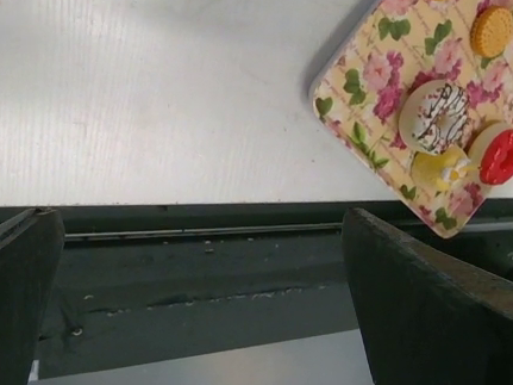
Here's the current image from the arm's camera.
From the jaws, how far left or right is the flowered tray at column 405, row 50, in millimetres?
right by 180 mm
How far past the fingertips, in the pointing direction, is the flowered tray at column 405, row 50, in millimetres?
287 mm
